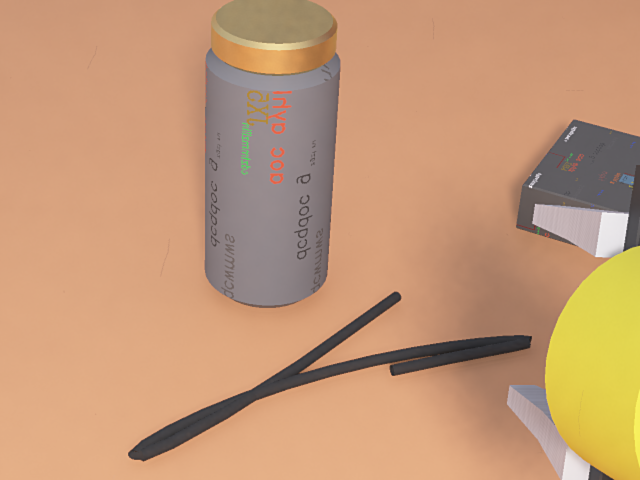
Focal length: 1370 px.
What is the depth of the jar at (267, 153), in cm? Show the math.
True size ~ 5.8 cm
Endpoints: (205, 153), (334, 153)
Size in pixels = 334 - 205 = 129 px
Distance = focal length * true size / size in pixels = 1370 * 5.8 / 129 = 61.6 cm
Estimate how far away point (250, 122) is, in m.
0.594
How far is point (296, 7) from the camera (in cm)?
60.9
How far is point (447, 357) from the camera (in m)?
0.622
